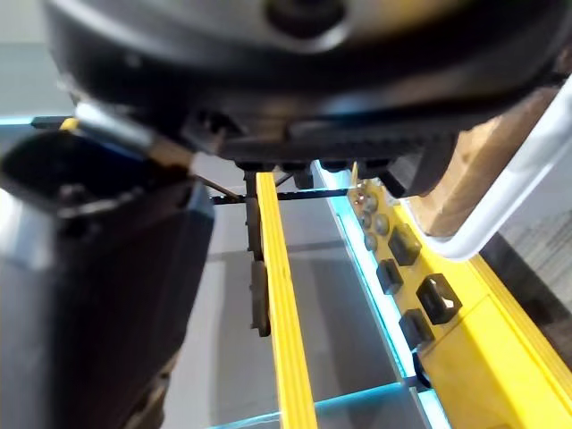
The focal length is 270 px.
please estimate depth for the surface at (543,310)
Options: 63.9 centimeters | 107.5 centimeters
63.9 centimeters
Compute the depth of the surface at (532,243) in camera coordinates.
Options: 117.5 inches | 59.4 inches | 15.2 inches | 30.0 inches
30.0 inches
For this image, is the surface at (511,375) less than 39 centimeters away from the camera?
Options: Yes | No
No
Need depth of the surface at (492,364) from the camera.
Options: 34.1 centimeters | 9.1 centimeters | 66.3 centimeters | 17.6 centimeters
66.3 centimeters
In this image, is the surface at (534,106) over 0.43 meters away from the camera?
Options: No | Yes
No
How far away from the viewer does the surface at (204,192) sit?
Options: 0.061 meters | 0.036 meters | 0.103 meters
0.061 meters
